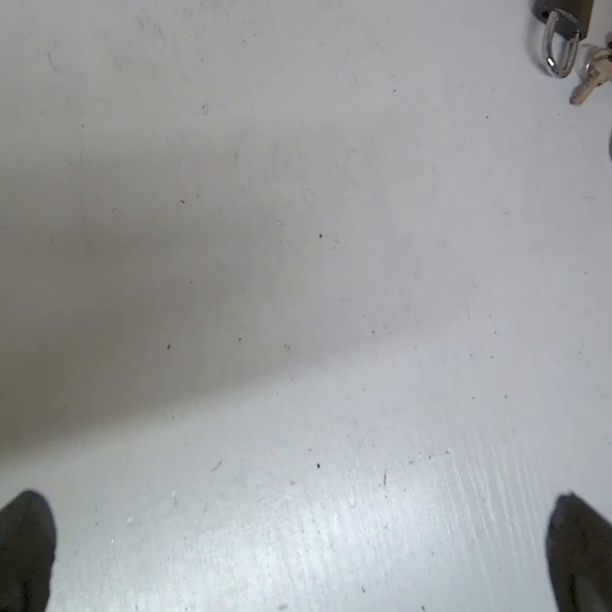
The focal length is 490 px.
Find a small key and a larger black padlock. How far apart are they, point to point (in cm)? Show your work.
Small key: at (606, 63), depth ≈ 27.9 cm
Larger black padlock: at (562, 8), depth ≈ 26.9 cm
Difference across the image ≈ 3.9 cm
Depth difference = 27.9 − 26.9 = 1.0 cm
Distance = √(difference across the image² + depth difference²) = √(3.9² + 1.0²) = 4.0 cm
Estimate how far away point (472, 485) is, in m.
0.221
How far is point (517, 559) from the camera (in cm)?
22.3
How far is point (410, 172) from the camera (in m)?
0.234
